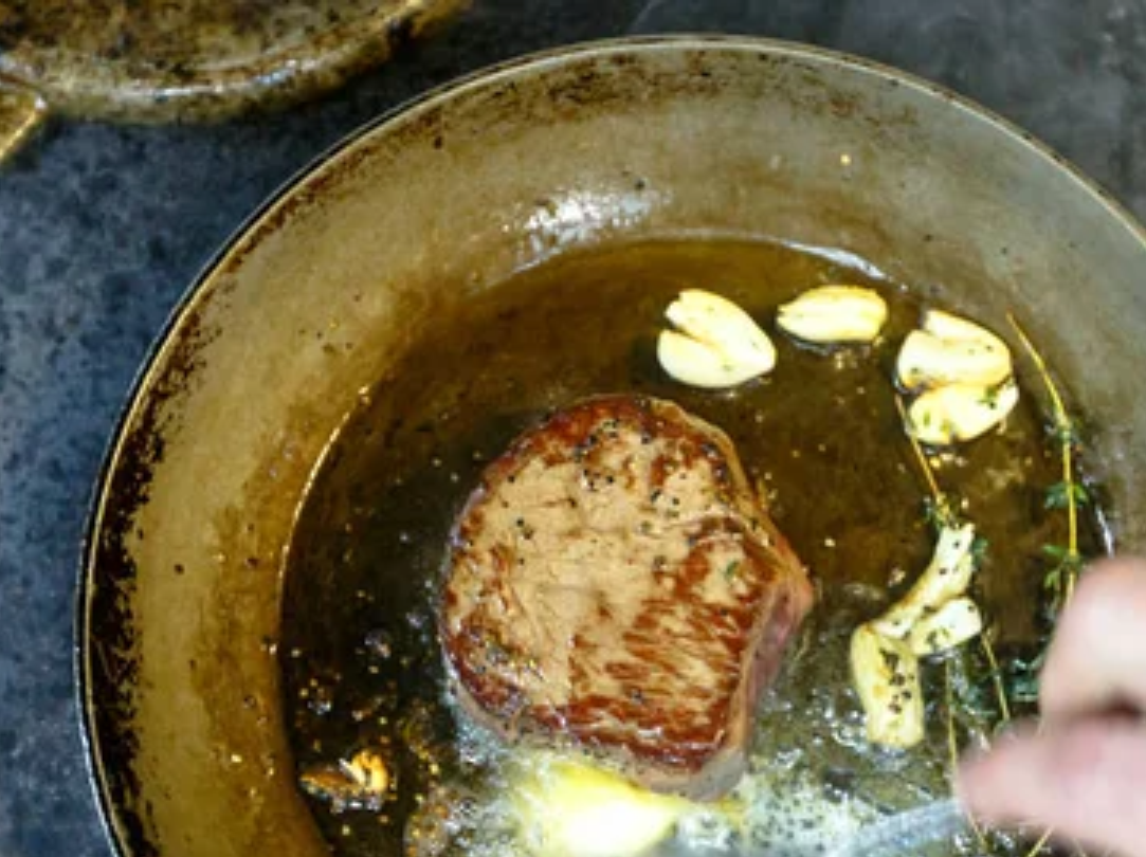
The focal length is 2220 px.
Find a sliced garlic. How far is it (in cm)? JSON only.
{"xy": [887, 690], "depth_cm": 51.7}
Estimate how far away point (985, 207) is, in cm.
52.6
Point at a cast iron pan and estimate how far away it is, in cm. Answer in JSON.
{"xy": [290, 411], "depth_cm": 53.2}
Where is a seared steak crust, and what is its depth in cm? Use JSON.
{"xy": [623, 595], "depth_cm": 50.1}
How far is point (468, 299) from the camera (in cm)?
54.3
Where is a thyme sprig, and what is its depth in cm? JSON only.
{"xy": [1061, 487], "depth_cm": 52.5}
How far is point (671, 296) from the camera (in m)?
0.540
